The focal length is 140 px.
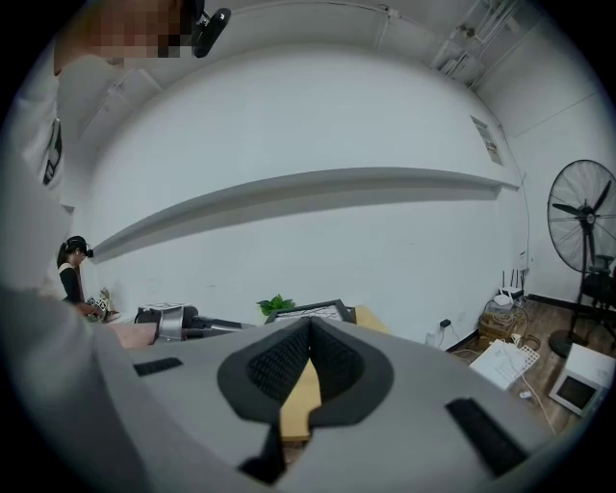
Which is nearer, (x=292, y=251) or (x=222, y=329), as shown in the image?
(x=222, y=329)

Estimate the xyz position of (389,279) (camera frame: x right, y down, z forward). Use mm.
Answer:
(499, 209, 838)

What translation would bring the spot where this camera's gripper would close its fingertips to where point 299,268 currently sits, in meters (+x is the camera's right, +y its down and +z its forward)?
(-0.053, 0.073, 0.731)

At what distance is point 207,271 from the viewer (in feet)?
2.736

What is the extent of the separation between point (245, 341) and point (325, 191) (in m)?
0.882

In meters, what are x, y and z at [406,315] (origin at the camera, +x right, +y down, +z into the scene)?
(0.662, 0.472, 0.835)

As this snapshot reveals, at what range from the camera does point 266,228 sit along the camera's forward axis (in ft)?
2.760

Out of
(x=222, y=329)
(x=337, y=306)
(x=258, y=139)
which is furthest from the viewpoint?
(x=258, y=139)

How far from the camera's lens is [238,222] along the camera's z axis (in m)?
0.841

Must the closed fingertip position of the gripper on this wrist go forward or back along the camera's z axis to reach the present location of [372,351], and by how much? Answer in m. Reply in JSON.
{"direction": "back", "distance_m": 0.048}

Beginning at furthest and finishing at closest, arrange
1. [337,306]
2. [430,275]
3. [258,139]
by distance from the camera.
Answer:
1. [430,275]
2. [258,139]
3. [337,306]

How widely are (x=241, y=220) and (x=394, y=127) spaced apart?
3.748ft

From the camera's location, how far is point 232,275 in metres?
0.834

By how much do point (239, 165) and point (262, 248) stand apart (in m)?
0.489

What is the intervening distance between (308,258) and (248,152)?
68.5 centimetres

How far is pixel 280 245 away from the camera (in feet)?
2.755

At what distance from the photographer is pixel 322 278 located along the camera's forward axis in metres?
0.837

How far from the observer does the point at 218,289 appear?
83.2cm

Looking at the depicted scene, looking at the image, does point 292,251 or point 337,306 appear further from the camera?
point 292,251

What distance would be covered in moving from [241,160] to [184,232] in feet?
2.152

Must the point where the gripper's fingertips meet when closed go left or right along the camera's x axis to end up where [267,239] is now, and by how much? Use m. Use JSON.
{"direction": "left", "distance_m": 0.248}

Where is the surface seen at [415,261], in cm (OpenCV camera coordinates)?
(70.0, 9.9, 84.2)

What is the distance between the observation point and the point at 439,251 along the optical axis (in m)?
0.845

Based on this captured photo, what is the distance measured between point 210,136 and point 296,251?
926mm

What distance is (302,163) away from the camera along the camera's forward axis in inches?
26.64

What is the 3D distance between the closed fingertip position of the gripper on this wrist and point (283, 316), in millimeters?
183

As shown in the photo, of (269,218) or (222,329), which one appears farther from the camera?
(269,218)
